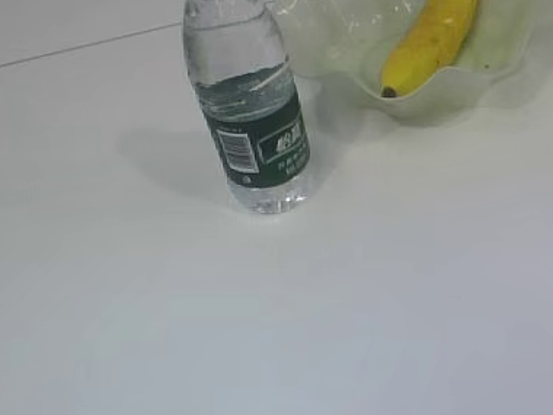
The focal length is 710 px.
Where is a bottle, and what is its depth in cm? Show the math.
Pixel: (242, 80)
Opposite edges: (198, 99), (292, 72)
Size in the image = √((292 - 198)² + (99 - 72)²) = 98 px
True size ≈ 5.6 cm
Depth = focal length · true size / size in the image = 710 · 5.6 / 98 = 40.6 cm
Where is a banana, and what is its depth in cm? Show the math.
Pixel: (432, 41)
Opposite edges: (415, 22), (460, 47)
Size in the image = √((460 - 415)² + (47 - 22)²) = 51 px
True size ≈ 3.8 cm
Depth = focal length · true size / size in the image = 710 · 3.8 / 51 = 52.9 cm
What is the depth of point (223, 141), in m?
0.435
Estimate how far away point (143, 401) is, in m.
0.401
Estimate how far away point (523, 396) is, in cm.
37.3
